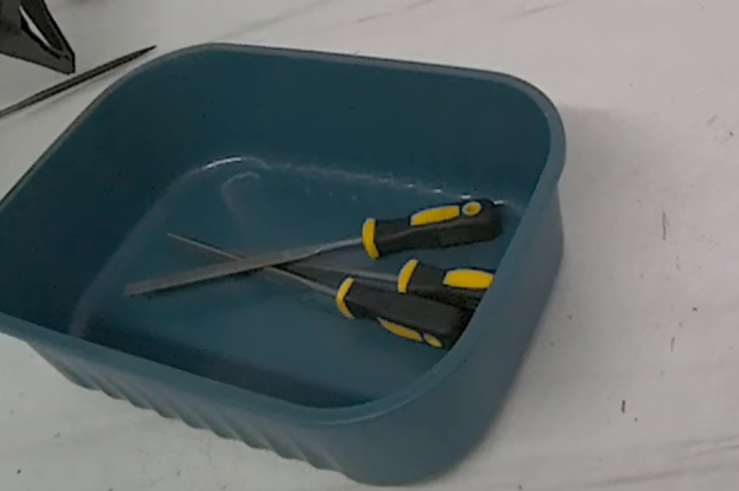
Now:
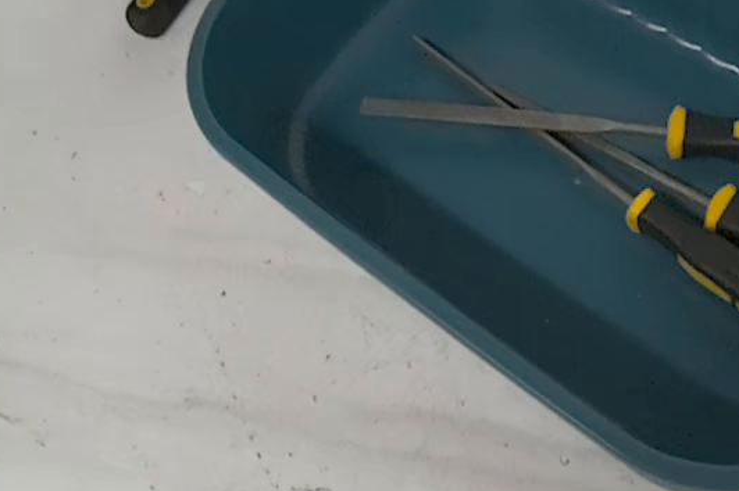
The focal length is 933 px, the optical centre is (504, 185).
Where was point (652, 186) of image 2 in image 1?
[354, 278]
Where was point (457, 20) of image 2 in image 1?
[203, 216]
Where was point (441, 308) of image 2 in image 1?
[159, 372]
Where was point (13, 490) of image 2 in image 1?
out of view
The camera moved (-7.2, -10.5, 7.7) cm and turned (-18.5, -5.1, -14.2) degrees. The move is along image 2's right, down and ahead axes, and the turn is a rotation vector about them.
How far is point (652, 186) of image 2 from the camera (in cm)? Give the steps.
Match in image 1: (354, 278)
Lens distortion: small
Corrected for the turn = (354, 278) rotated by (18.5, 5.1, 14.2) degrees = (455, -54)
Disparity in y = -54 - 186 = -240 px
Pixels from centre = -54 - 185 = -239 px
Depth = (focal length · move down - pixels from centre · move ahead) / disparity = (933 · (-10.5) - (-239) · 7.7) / (-240) = (-9796.5 - (-1840.3)) / (-240) = -7956.2 / (-240) = 33.2 cm
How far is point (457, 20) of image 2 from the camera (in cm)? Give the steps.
Match in image 1: (203, 216)
Lens distortion: small, but non-square pixels can throw off triangulation
Estimated depth ≈ 38.2 cm
